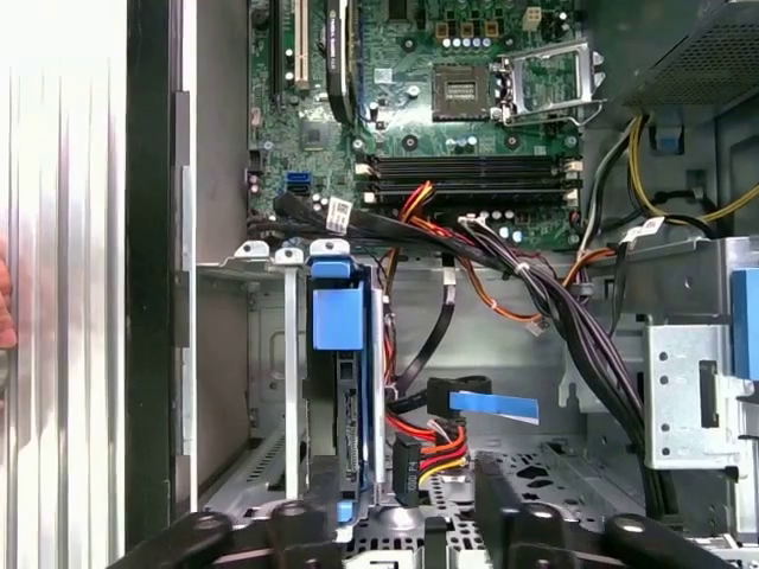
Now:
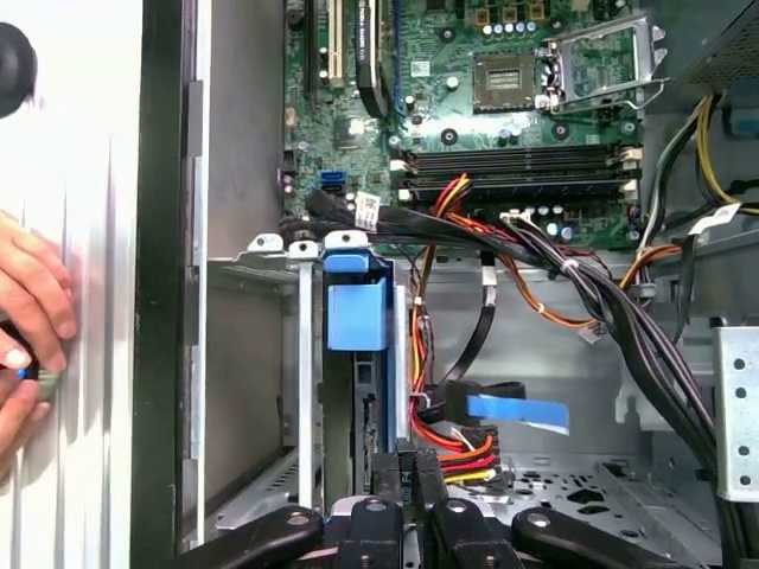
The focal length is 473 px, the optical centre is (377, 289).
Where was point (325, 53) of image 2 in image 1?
[291, 56]
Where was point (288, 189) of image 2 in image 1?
[255, 188]
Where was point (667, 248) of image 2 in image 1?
[602, 251]
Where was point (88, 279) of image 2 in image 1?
[39, 275]
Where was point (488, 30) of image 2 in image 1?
[447, 43]
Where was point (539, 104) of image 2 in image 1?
[492, 116]
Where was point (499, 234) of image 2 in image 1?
[459, 237]
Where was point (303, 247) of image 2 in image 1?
[288, 253]
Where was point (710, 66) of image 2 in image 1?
[641, 93]
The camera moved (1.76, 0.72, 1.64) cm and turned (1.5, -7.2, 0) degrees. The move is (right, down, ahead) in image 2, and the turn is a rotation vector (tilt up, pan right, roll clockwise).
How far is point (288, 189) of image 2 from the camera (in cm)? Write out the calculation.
Match in image 1: (255, 188)
Lens distortion: small
With the camera's turn undone = (255, 188) rotated by (-1.5, 7.2, 0) degrees = (317, 203)
Disparity in x = 317 - 288 = 29 px
Pixels from centre = 317 - 377 = -60 px
Depth = (focal length * move right - pixels from centre * move ahead) / disparity = (473 * 1.76 - (-60) * 1.64) / 29 = (832.48 - (-98.4)) / 29 = 930.88 / 29 = 32.1 cm
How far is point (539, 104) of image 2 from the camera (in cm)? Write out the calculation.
Match in image 1: (492, 116)
Lens distortion: small
With the camera's turn undone = (492, 116) rotated by (-1.5, 7.2, 0) degrees = (556, 123)
Disparity in y = 123 - 104 = 19 px
Pixels from centre = 123 - 289 = -166 px
Depth = (focal length * move down - pixels from centre * move ahead) / disparity = (473 * 0.72 - (-166) * 1.64) / 19 = (340.56 - (-272.24)) / 19 = 612.8 / 19 = 32.3 cm
